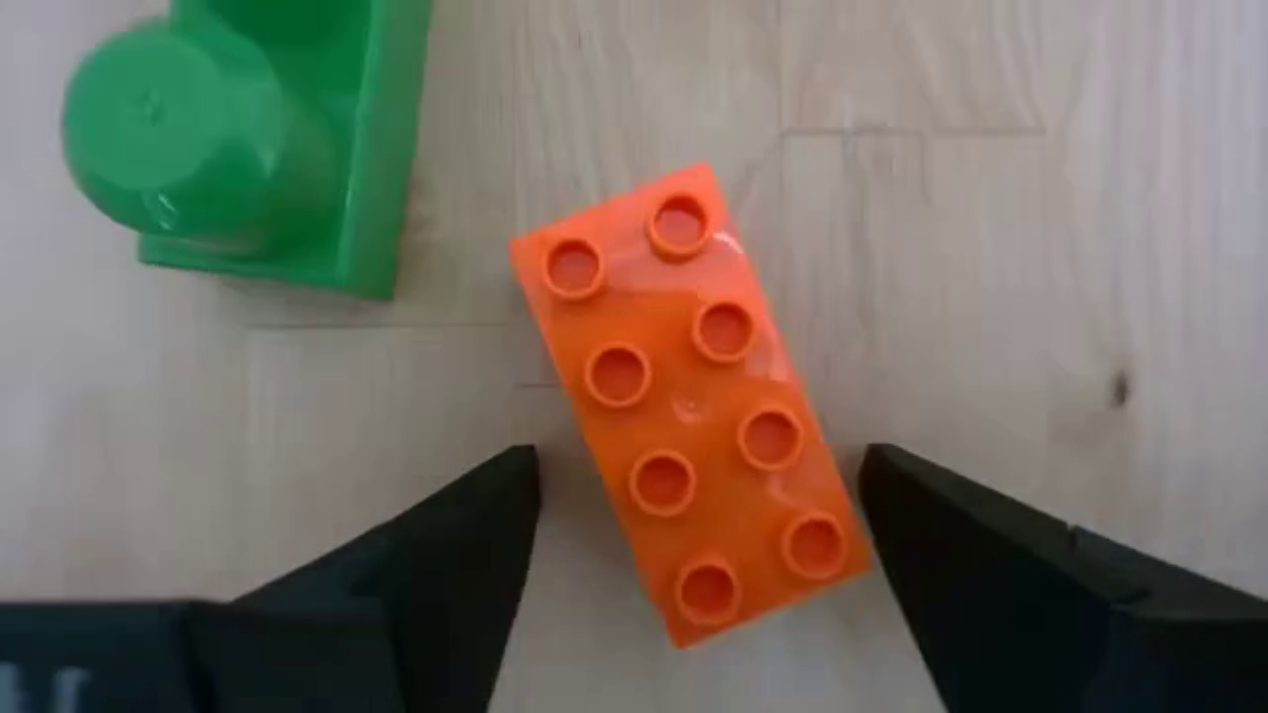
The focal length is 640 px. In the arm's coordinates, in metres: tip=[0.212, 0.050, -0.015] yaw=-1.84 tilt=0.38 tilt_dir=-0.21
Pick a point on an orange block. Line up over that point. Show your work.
Orange block: at (694, 456)
Going straight down, the gripper lands at: (700, 470)
Offset right in the picture ≈ -0.003 m
Offset up in the picture ≈ 0.006 m
Picture right, in the arm's axes = (cos(yaw), sin(yaw)) = (cos(-1.84), sin(-1.84)) = (-0.266, -0.964)
Picture up, in the arm's axes = (-sin(yaw), cos(yaw)) = (0.964, -0.266)
Move = offset right × picture right + offset up × picture up = -0.003 × (-0.266, -0.964) + 0.006 × (0.964, -0.266) = (0.007, 0.001) m
Target = tip + move = (0.212, 0.050) + (0.007, 0.001) = (0.219, 0.051) m
Length of the move = √(0.007² + 0.001²) = 0.007 m
Lined up before the move (within 0.02 m)? 0.007 < 0.02, so yes
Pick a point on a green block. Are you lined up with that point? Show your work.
Green block: at (256, 129)
Going straight down, the gripper lands at: (700, 470)
Offset right in the picture ≈ -0.056 m
Offset up in the picture ≈ 0.045 m
Picture right, in the arm's axes = (cos(yaw), sin(yaw)) = (cos(-1.84), sin(-1.84)) = (-0.266, -0.964)
Picture up, in the arm's axes = (-sin(yaw), cos(yaw)) = (0.964, -0.266)
Move = offset right × picture right + offset up × picture up = -0.056 × (-0.266, -0.964) + 0.045 × (0.964, -0.266) = (0.058, 0.042) m
Target = tip + move = (0.212, 0.050) + (0.058, 0.042) = (0.270, 0.092) m
Length of the move = √(0.058² + 0.042²) = 0.072 m
Lined up (within 0.02 m)? 0.072 ≥ 0.02, so no
